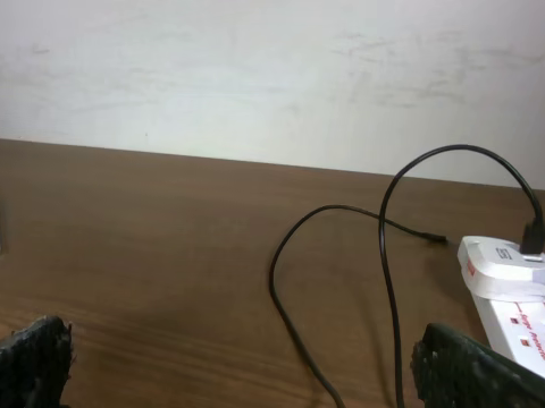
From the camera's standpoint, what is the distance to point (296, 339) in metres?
0.311

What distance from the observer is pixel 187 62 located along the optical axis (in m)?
0.581

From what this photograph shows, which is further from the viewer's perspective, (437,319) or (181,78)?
(181,78)

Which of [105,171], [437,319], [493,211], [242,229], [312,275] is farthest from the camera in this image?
[105,171]

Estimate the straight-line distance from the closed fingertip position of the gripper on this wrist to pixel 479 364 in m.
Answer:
0.052

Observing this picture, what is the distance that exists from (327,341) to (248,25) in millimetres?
451

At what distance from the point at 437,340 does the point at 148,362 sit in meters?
0.255

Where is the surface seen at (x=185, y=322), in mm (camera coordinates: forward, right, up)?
(322, -77, -105)

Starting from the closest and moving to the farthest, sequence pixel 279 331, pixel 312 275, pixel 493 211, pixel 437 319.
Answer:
pixel 279 331
pixel 437 319
pixel 312 275
pixel 493 211

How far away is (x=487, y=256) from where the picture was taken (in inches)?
12.82

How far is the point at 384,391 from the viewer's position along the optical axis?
0.901 ft

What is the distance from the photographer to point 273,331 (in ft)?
1.045

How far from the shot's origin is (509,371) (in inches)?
2.74

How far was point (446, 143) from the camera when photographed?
575 millimetres

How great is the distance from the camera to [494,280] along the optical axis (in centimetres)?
31.9

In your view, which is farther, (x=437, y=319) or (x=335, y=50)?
(x=335, y=50)

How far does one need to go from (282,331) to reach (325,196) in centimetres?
25.9

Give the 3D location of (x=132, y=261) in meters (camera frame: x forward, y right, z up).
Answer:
(0.392, -0.153, -0.063)

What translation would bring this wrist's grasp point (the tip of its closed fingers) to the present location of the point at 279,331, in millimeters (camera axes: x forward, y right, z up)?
(224, 13, -75)

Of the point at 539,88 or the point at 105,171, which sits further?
the point at 105,171

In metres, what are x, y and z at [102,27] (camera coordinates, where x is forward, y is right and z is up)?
(0.575, -0.276, 0.287)

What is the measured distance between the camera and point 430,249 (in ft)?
1.428

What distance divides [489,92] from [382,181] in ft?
0.618

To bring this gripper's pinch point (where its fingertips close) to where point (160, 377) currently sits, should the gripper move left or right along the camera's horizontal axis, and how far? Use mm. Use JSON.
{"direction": "left", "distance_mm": 78}

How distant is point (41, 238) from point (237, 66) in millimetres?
371

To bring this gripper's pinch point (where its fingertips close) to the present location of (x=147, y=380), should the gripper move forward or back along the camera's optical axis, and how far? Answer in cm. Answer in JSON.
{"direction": "forward", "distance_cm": 17.6}

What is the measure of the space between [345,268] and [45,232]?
35.9 cm
